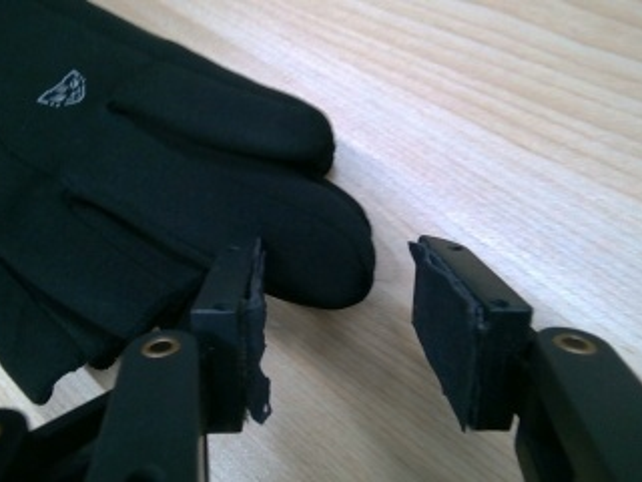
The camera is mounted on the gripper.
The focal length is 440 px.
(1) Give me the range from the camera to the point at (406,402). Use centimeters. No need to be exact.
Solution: 11 centimeters
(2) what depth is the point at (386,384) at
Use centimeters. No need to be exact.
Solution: 11 centimeters
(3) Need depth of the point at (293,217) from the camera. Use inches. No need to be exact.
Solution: 4 inches
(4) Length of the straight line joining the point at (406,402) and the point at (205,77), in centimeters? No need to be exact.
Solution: 12 centimeters
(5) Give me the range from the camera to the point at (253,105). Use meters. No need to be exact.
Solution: 0.13 meters
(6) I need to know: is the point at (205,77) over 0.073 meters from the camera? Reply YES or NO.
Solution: YES
